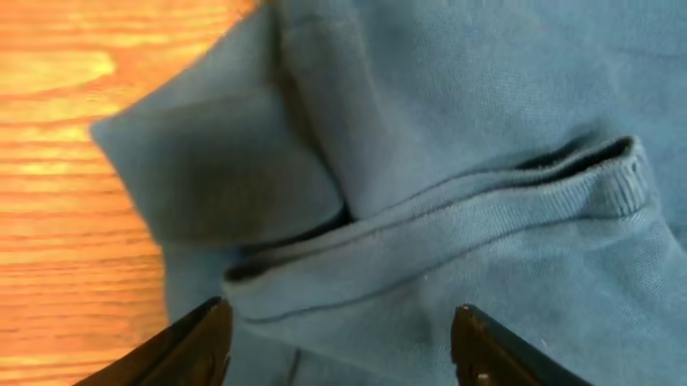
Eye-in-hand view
How far is the garment seen at <409, 156> from where the fingertips are (centimeters)? Just the number.
5.8

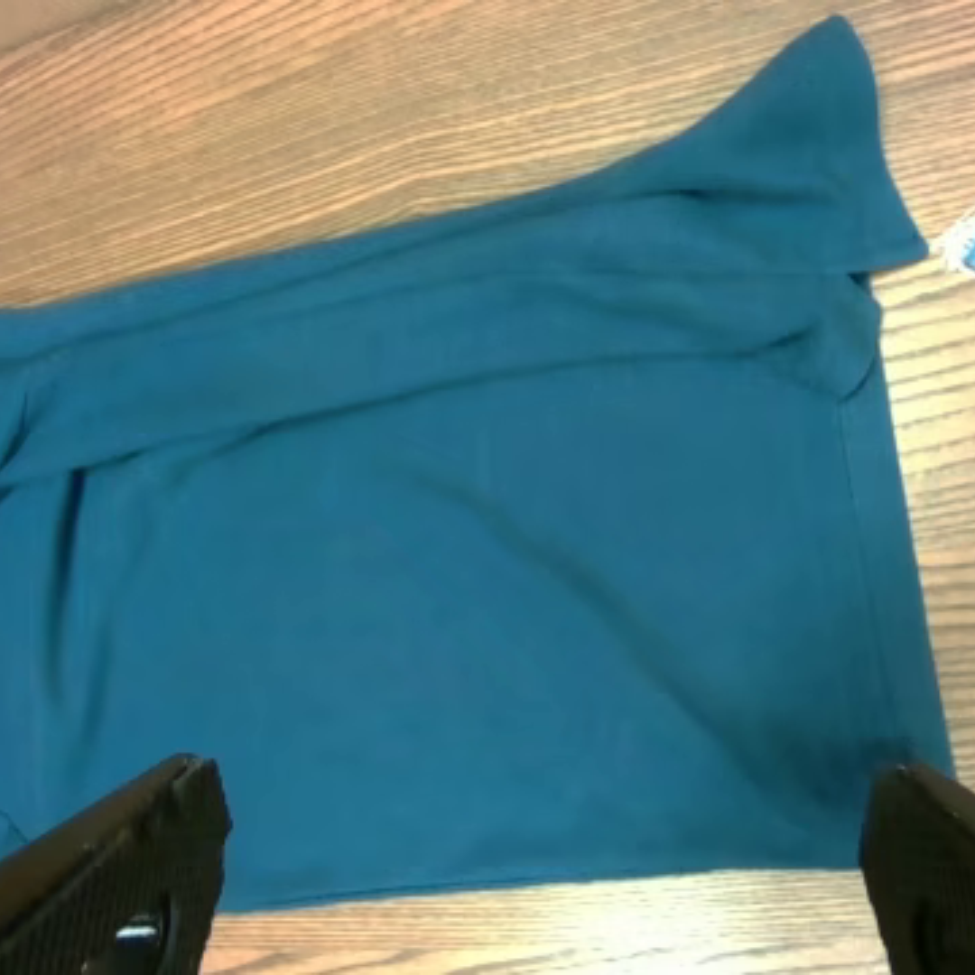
How far is the plain mid-blue garment seen at <396, 515> from where the fingertips are (centimeters)? Just the number.
36.1

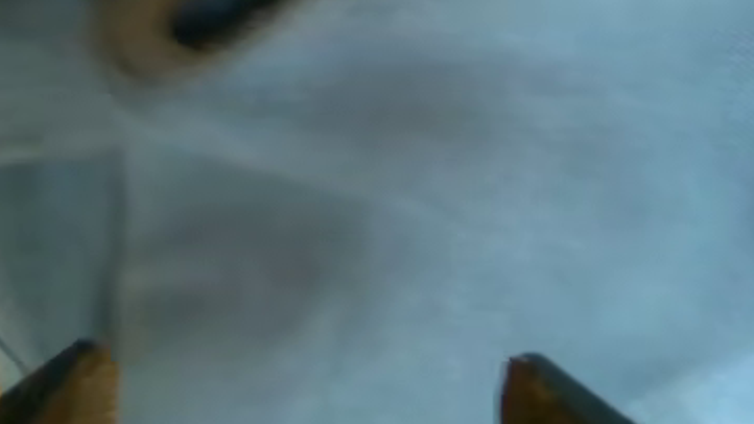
How far is the garment seen at <569, 124> from where the fingertips are (centimeters)? Just the number.
10.9

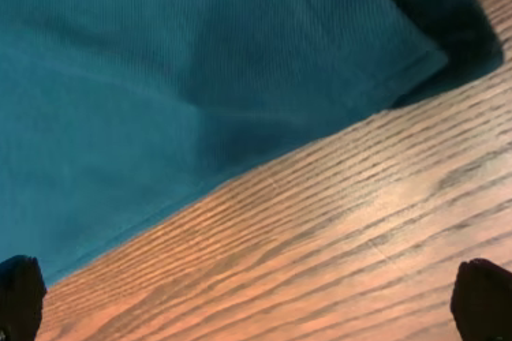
How far is the garment seen at <97, 37> from where the fingertips are (centimeters)? Just the number.
10.8

